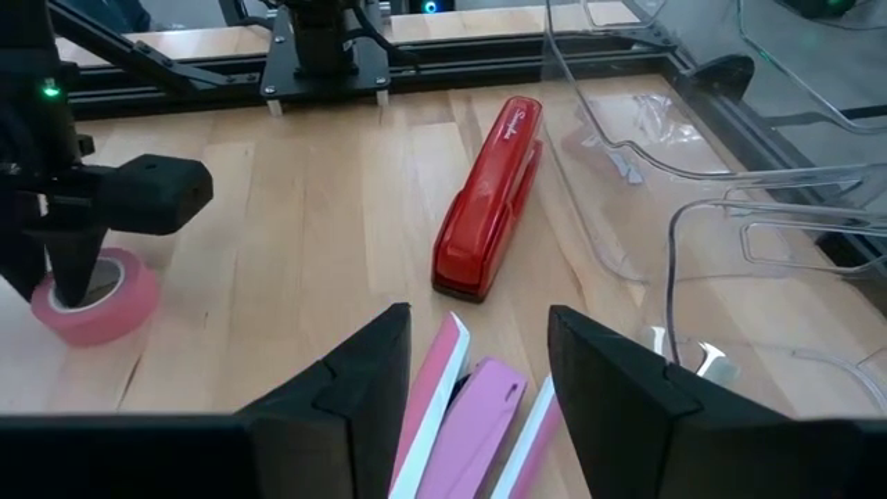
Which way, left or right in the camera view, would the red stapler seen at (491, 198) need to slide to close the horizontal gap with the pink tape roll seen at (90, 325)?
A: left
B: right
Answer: A
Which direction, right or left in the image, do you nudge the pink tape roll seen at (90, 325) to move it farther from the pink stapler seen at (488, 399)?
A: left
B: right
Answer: A
